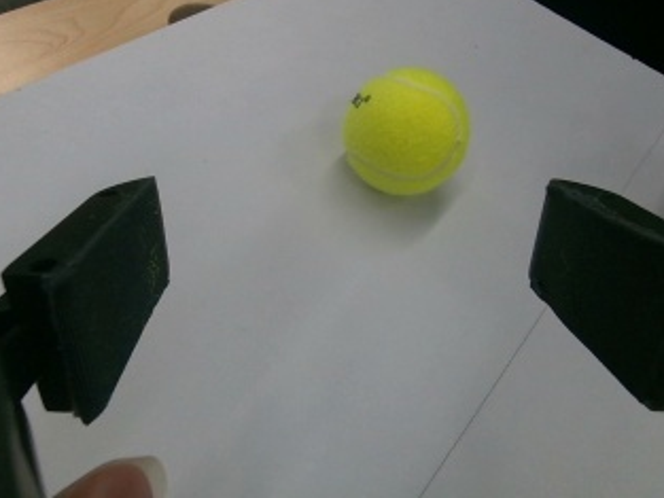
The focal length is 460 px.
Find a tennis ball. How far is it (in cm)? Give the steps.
Position in the image: (406, 128)
Edge pixels: (344, 131), (469, 131)
Span in the image = 469 - 344 = 125 px
Actual span: about 6.3 cm
Depth = focal length * actual span / span in the image = 460 * 6.3 / 125 = 23.2 cm
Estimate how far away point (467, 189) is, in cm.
27.9
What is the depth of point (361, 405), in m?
0.199
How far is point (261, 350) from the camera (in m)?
0.205
